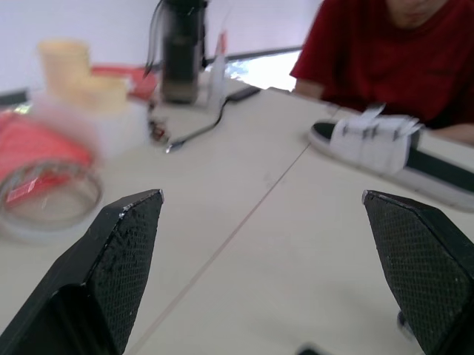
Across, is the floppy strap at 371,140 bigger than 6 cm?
Yes
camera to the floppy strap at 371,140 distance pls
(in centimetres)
40.8
